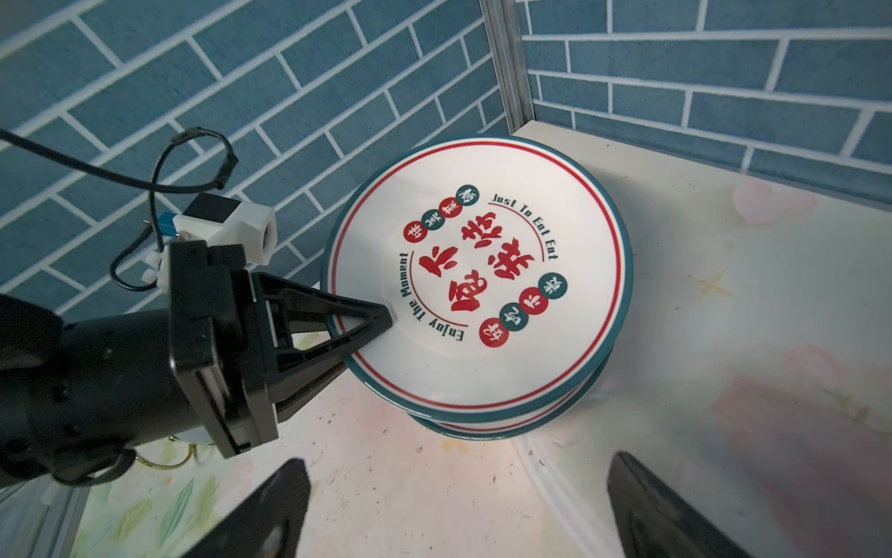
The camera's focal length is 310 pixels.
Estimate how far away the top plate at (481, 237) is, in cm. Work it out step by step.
True size ≈ 18.8 cm
Edges: (437, 144), (523, 413)
Apparent size = √((523 − 437)² + (413 − 144)²) = 282 px
Distance from the camera = focal length × true size ÷ apparent size = 310 × 18.8 ÷ 282 = 20.7 cm
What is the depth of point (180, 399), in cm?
11.5
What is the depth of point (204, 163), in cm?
35.1
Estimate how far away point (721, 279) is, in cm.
23.8
